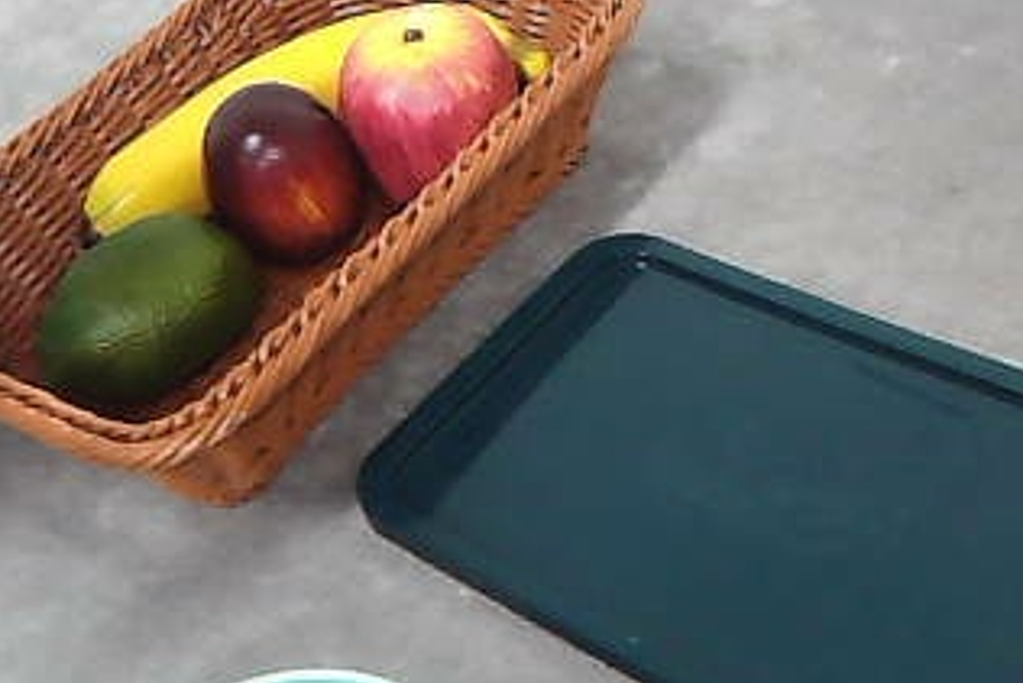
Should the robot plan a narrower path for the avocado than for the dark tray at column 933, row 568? Yes
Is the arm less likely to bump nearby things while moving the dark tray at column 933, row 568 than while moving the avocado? No
